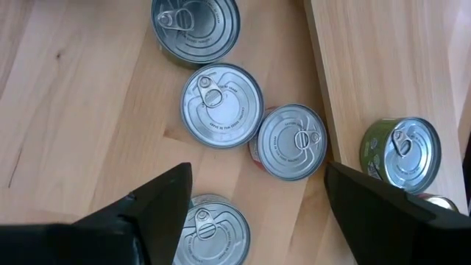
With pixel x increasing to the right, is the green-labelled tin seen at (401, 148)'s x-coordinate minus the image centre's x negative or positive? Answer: positive
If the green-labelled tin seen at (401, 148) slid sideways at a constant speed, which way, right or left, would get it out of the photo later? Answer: left
